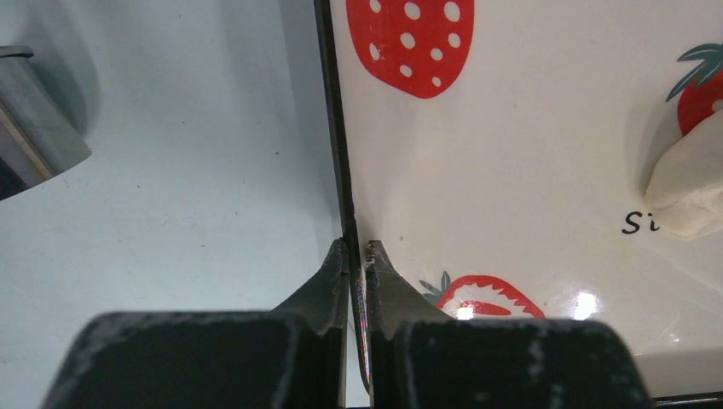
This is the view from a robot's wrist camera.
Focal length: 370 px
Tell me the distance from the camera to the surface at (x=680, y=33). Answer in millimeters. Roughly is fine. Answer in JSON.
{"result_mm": 130}

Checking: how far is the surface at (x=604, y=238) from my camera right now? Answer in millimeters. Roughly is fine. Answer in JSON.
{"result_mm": 163}

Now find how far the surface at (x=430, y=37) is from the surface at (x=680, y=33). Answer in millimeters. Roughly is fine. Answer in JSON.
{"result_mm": 90}

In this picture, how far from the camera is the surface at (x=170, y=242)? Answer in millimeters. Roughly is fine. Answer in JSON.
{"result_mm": 160}

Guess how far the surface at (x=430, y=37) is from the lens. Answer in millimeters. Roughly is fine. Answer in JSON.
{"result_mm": 127}

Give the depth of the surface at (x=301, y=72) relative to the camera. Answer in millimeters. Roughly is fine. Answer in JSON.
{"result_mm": 133}

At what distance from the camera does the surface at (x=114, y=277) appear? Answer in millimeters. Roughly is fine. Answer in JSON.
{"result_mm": 166}

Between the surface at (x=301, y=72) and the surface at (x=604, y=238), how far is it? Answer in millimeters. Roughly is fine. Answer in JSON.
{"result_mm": 148}

